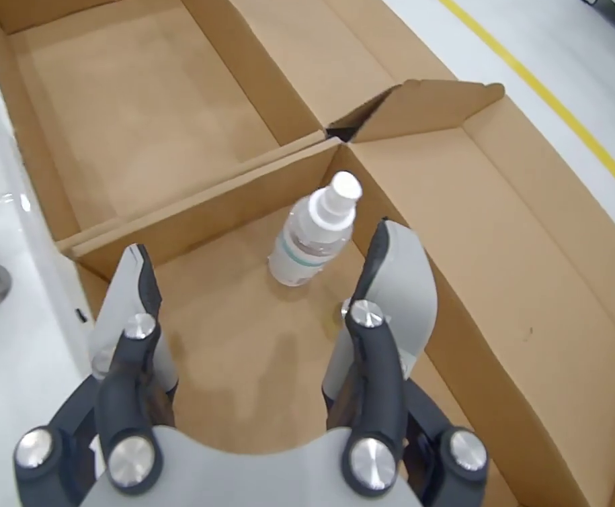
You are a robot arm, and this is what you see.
i need the depth for the spot at pixel (570, 351)
Roughly 0.278 metres

Need depth of the spot at pixel (150, 247) from the camera.
Roughly 0.228 metres

When you look at this picture and think about how far things are from the camera, which would you say is nearer, the spot at pixel (479, 103) or the spot at pixel (54, 217)?
The spot at pixel (54, 217)

Which is closer to the camera if you compare the spot at pixel (552, 28) and the spot at pixel (70, 199)?
The spot at pixel (70, 199)

Find the distance between the spot at pixel (479, 103) and the spot at pixel (70, 199).
Roughly 0.426 metres

